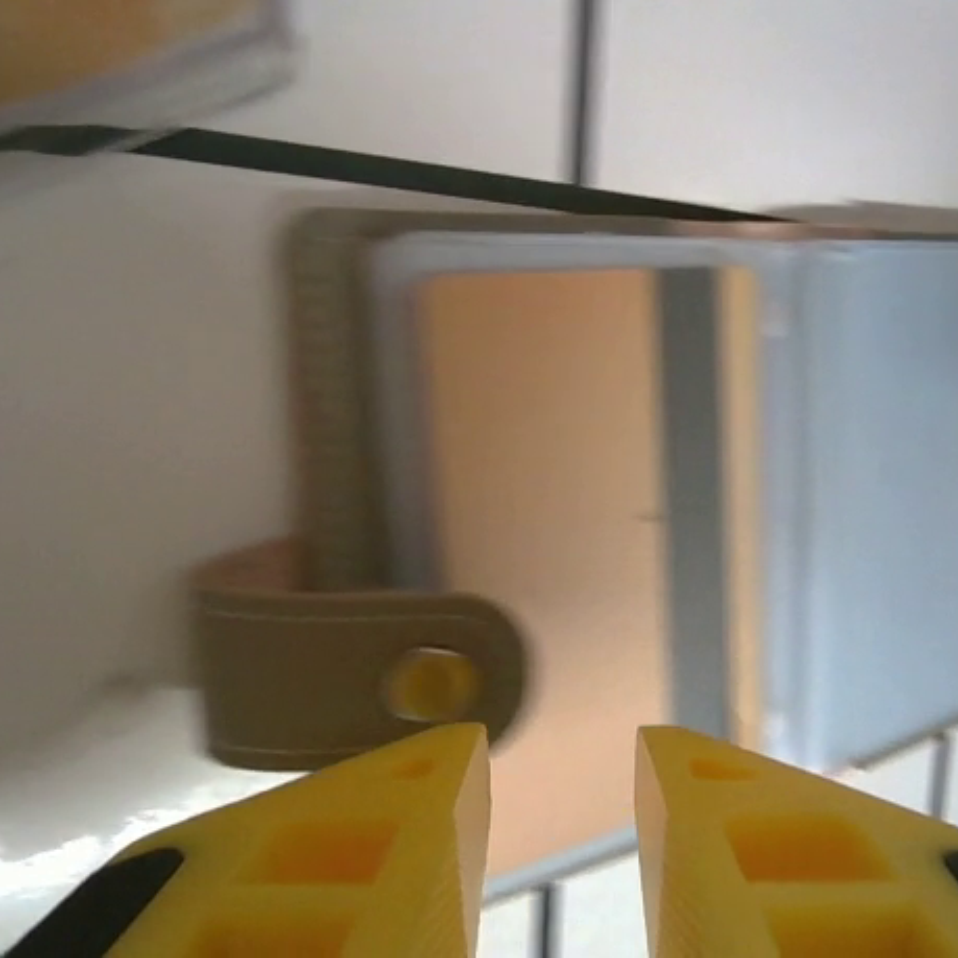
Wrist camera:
Please say distance from gripper finger tip until the card holder at (890, 479).
Answer:
Right now, the card holder at (890, 479) is 4 inches from the gripper tips.
